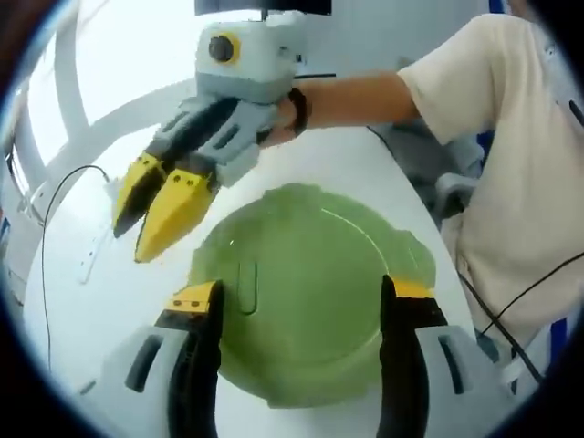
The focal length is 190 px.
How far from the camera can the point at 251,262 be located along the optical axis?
13.6 centimetres

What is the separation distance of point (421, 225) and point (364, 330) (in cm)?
19.6

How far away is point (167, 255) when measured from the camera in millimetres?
209

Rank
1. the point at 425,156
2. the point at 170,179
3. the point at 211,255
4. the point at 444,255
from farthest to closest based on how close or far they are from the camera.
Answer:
the point at 425,156, the point at 444,255, the point at 211,255, the point at 170,179

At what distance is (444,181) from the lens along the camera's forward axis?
0.434m

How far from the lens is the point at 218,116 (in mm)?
109

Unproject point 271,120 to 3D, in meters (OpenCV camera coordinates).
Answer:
(-0.018, -0.059, 0.118)

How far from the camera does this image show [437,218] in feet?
1.572

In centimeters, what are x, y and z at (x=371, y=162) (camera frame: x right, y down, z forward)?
(14.2, -9.3, 35.1)

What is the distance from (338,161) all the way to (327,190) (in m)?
0.088

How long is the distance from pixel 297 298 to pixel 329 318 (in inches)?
1.00

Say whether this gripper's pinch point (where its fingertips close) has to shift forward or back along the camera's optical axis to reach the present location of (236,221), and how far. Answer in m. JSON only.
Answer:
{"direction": "forward", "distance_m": 0.035}

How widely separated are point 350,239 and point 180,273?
198 mm

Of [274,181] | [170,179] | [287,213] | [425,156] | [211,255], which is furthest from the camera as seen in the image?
[425,156]

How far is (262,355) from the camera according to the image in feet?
0.314

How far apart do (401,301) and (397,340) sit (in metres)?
0.024

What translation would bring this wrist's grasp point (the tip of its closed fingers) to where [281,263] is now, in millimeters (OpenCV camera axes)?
(-10, -12, 11)

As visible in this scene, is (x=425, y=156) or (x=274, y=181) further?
(x=425, y=156)

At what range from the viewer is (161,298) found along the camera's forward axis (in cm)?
16.6

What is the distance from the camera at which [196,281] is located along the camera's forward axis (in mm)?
120

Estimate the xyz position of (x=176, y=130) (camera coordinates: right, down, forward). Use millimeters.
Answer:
(-85, -55, 105)

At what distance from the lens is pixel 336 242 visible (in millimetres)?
144

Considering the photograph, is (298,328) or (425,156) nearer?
(298,328)

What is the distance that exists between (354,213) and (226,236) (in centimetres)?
10.9

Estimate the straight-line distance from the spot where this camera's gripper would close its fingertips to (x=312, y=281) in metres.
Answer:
0.012

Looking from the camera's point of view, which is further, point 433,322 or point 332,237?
point 332,237

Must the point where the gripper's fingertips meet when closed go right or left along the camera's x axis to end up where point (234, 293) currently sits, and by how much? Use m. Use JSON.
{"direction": "left", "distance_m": 0.042}
